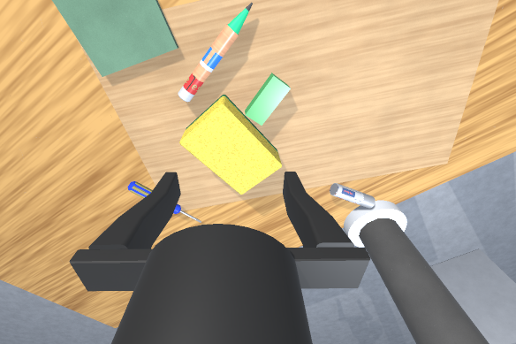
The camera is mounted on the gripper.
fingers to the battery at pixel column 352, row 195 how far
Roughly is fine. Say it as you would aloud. Twenty-three centimetres
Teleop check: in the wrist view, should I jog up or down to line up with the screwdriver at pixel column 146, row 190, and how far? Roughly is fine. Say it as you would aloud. Ten centimetres down
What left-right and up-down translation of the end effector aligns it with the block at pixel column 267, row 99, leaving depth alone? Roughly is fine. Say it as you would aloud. Three centimetres right, two centimetres up
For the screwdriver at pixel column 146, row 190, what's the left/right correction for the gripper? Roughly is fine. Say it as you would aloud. Twelve centimetres left
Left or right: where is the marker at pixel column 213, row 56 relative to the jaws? Left
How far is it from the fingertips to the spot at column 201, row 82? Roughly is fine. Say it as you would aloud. Thirteen centimetres
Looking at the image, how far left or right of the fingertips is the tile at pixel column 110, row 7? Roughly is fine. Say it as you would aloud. Eleven centimetres left
